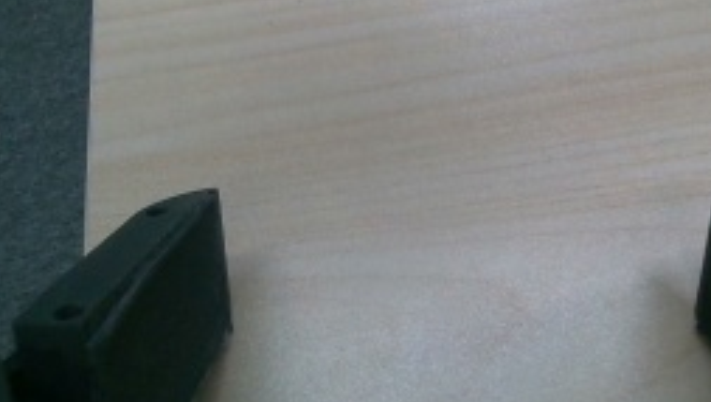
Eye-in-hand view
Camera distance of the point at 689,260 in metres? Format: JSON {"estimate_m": 0.103}
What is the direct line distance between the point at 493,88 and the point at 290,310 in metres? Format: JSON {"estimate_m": 0.060}
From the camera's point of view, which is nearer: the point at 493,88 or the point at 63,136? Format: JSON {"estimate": "point at 493,88"}
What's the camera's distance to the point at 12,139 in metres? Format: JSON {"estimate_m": 0.977}
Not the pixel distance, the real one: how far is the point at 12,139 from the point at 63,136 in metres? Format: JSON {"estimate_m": 0.078}
